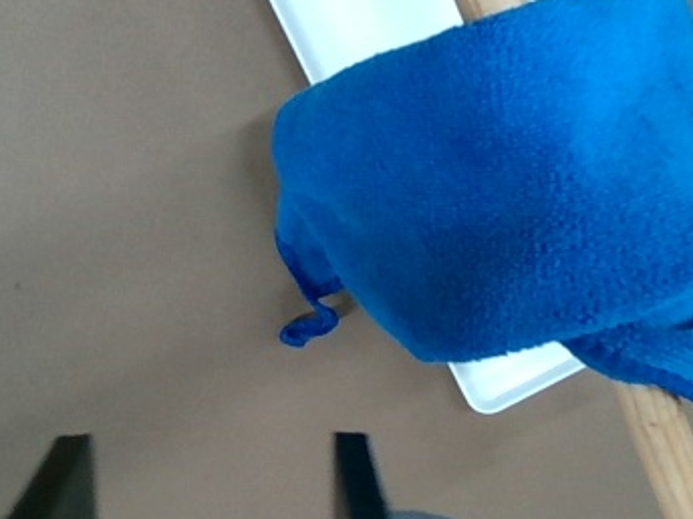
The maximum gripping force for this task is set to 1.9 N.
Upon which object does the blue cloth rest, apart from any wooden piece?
A white tray-like object

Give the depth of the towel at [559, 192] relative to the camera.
17.5 cm

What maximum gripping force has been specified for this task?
1.9 N

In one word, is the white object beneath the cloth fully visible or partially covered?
Covered

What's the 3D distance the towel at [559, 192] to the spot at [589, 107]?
2.0 cm

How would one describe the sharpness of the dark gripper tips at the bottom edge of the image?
Blurry and out of focus

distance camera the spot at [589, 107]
17.5 cm

